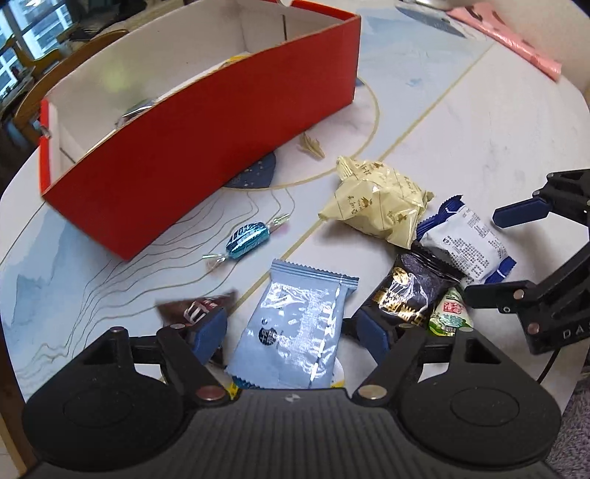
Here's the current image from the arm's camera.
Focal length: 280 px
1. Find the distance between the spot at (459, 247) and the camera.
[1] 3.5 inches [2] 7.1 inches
2
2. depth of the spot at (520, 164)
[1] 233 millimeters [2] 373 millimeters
1
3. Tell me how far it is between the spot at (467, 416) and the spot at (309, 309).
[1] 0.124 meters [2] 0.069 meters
1
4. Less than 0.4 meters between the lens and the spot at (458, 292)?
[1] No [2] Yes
2
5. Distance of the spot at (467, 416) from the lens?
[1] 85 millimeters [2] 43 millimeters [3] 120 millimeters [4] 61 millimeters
2
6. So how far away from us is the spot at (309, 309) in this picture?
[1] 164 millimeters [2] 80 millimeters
1
